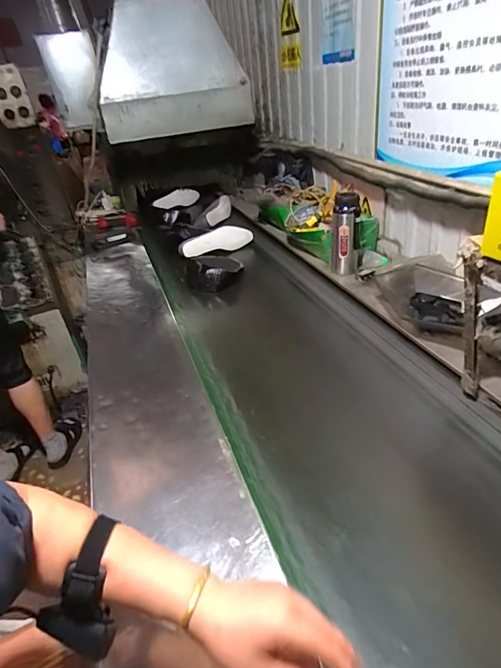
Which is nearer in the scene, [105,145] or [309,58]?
[309,58]

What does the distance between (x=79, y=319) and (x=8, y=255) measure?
18.56 inches

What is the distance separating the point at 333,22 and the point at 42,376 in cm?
187.4

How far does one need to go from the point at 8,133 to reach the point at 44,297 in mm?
1113

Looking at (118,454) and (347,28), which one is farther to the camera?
(347,28)

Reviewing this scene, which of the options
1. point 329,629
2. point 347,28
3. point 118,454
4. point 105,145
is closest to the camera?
point 329,629

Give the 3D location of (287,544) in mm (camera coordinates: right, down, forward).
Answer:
(51, 289, 555)

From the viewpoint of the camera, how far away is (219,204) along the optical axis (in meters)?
1.905

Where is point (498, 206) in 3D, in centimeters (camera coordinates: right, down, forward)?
(34.9, -17.9, 56.9)

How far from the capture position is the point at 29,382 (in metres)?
1.532

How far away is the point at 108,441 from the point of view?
724 mm

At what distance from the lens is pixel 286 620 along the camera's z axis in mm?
345

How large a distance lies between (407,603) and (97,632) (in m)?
0.348

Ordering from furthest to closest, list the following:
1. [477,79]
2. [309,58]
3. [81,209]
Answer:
[81,209], [309,58], [477,79]

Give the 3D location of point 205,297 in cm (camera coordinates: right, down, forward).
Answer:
(-13.9, -11.2, 125.7)

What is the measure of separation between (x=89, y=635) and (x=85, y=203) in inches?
82.78

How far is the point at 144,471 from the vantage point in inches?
25.76

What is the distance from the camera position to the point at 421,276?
1.059 meters

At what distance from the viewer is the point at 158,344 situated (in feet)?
3.286

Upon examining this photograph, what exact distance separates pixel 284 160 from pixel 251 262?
514 millimetres

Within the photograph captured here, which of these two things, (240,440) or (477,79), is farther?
(477,79)

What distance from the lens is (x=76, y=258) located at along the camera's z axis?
208.8cm

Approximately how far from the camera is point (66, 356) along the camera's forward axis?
192.0 centimetres
